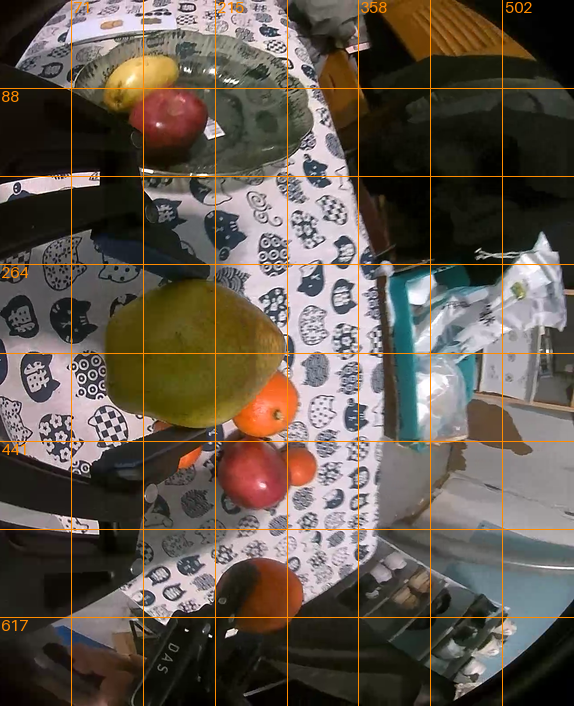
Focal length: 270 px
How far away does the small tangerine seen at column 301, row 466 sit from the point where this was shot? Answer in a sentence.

The camera depth at the small tangerine seen at column 301, row 466 is 272 mm.

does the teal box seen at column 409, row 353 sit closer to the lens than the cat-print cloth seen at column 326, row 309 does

no

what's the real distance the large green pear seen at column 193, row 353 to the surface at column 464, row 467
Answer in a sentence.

The large green pear seen at column 193, row 353 and the surface at column 464, row 467 sit about 1990 mm from each other.

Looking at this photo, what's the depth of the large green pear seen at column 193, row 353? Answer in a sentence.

In this image, the depth of the large green pear seen at column 193, row 353 is roughly 90 mm.

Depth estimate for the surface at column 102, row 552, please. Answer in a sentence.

Relative to the camera, the surface at column 102, row 552 sits at a depth of 49 mm.

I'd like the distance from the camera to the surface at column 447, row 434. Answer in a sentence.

From the viewpoint of this photo, the surface at column 447, row 434 is 420 mm away.

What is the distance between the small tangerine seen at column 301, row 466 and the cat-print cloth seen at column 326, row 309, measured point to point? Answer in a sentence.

The distance separating the small tangerine seen at column 301, row 466 and the cat-print cloth seen at column 326, row 309 is roughly 171 mm.

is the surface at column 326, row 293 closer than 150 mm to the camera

no

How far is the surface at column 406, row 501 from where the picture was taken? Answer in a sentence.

The surface at column 406, row 501 is at a depth of 1256 mm.

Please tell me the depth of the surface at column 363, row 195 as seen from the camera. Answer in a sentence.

In this image, the depth of the surface at column 363, row 195 is roughly 625 mm.

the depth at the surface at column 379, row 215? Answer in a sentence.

From the lens, the surface at column 379, row 215 is about 647 mm away.

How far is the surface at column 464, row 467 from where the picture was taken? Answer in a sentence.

From where the picture was taken, the surface at column 464, row 467 is about 1380 mm away.

